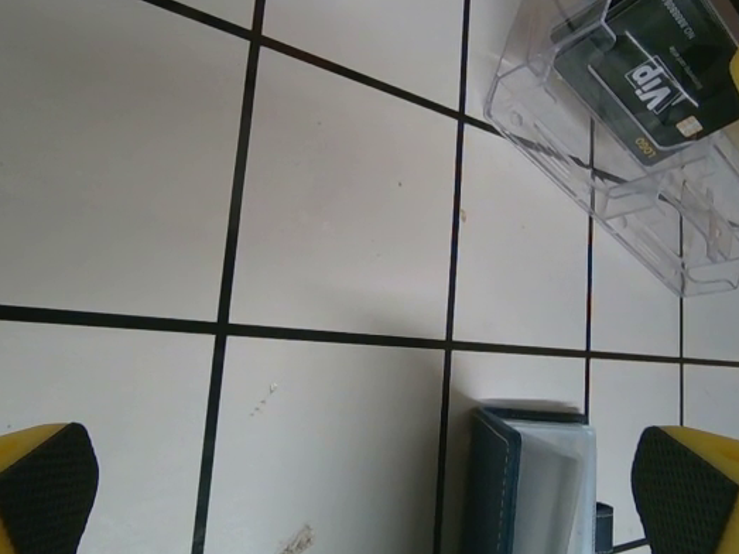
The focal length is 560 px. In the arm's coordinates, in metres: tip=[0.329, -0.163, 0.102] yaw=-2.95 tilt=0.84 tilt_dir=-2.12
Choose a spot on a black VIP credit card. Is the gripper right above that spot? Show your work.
Black VIP credit card: at (642, 68)
Where the gripper would land: (178, 391)
Offset right in the image ≈ 0.180 m
Offset up in the image ≈ 0.129 m
Image right, in the arm's axes = (cos(yaw), sin(yaw)) = (cos(-2.95), sin(-2.95)) = (-0.982, -0.190)
Image up, in the arm's axes = (-sin(yaw), cos(yaw)) = (0.190, -0.982)
Move = offset right × image right + offset up × image up = 0.180 × (-0.982, -0.190) + 0.129 × (0.190, -0.982) = (-0.152, -0.161) m
New position = tip + move = (0.329, -0.163) + (-0.152, -0.161) = (0.177, -0.324) m
Distance to move = √((-0.152)² + (-0.161)²) = 0.221 m
Lined up (within 0.02 m)? 0.221 ≥ 0.02, so no
